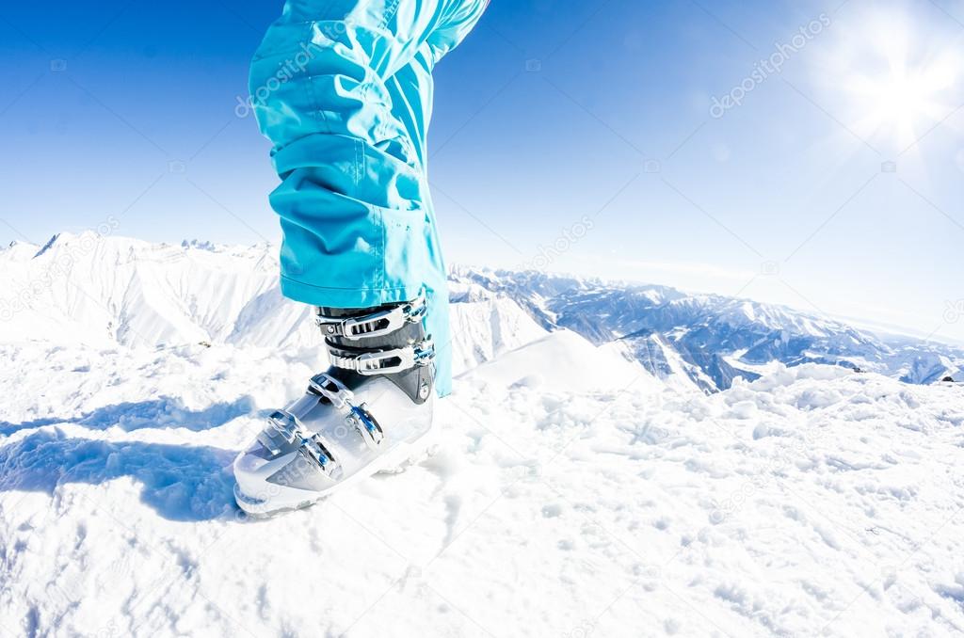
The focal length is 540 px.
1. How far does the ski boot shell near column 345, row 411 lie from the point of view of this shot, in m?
0.648 metres
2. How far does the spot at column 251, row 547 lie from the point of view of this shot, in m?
0.556 metres
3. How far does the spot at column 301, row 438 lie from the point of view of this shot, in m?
0.621 metres
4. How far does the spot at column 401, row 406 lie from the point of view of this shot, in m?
0.702 metres
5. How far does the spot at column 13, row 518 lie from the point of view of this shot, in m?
0.564 metres
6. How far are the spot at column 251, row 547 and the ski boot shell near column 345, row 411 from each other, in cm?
16.9 centimetres
